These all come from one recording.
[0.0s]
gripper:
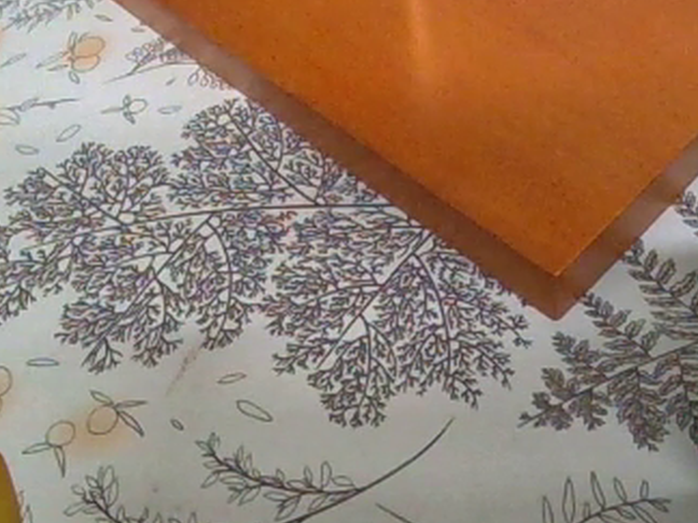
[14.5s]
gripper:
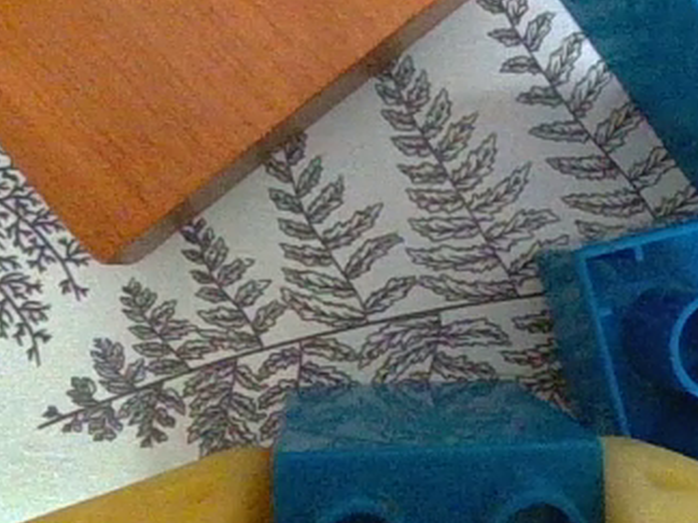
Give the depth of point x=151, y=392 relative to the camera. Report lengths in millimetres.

It's 118 mm away.

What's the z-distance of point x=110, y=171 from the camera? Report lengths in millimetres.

Looks like 99 mm.

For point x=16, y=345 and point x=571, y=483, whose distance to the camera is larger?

Point x=16, y=345 sits farther back.

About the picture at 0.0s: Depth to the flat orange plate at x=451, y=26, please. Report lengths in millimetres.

Maybe 213 mm.

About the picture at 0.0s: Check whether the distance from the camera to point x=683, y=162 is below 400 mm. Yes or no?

yes

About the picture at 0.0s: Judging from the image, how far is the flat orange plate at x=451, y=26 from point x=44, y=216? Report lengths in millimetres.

Roughly 118 mm in a straight line.

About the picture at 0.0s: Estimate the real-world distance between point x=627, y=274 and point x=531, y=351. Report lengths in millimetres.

Looks like 29 mm.

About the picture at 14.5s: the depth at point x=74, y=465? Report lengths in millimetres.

The depth is 118 mm.

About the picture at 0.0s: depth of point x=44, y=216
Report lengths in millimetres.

Roughly 226 mm.

